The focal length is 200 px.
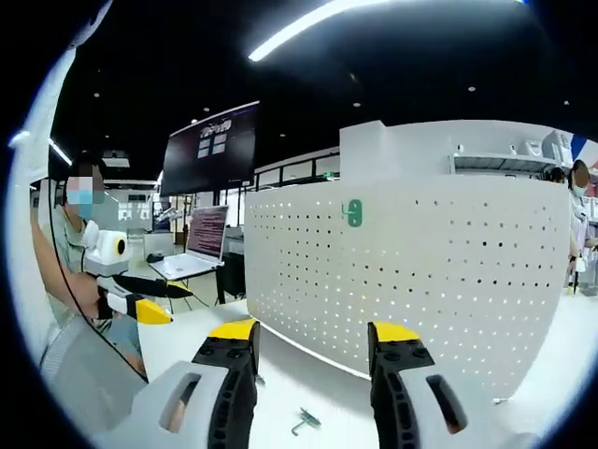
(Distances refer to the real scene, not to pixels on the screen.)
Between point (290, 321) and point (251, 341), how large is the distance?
38.7 centimetres

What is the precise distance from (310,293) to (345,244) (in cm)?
13.0

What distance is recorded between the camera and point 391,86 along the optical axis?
1850 millimetres

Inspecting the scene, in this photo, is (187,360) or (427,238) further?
(187,360)

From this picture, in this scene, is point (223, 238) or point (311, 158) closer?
point (223, 238)

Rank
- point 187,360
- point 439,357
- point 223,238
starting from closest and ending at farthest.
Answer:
point 439,357
point 187,360
point 223,238

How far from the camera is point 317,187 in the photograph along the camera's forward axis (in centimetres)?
36.6

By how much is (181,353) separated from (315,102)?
2998 millimetres

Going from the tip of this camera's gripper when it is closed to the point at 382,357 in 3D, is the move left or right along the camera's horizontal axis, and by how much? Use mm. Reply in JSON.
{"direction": "right", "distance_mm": 19}

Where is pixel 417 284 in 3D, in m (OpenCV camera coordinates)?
(0.155, 0.079, 0.252)

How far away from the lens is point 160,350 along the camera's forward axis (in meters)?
0.30

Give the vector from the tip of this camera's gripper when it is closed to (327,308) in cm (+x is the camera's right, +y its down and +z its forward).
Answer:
(2.1, 9.4, 23.1)

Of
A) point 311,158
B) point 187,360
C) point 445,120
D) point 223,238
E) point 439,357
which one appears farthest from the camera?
point 311,158

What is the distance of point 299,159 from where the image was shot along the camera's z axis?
4313mm

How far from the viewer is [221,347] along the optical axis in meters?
0.07

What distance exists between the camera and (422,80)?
1580 mm

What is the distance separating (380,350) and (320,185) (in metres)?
0.32

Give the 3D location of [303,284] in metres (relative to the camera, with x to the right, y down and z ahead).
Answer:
(-0.016, 0.112, 0.398)

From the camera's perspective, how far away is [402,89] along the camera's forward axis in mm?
1848

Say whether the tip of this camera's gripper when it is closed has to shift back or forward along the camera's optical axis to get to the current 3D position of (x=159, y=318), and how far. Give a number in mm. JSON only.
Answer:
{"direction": "forward", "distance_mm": 33}

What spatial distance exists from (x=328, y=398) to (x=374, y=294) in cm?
20.8

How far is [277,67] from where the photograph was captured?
1.72m

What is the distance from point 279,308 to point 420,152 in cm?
276.1

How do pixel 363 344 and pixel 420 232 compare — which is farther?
pixel 363 344

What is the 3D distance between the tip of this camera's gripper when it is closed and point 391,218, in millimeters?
198

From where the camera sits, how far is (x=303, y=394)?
26.1 centimetres

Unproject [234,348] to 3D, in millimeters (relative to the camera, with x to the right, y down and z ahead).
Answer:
(-32, 50, 69)
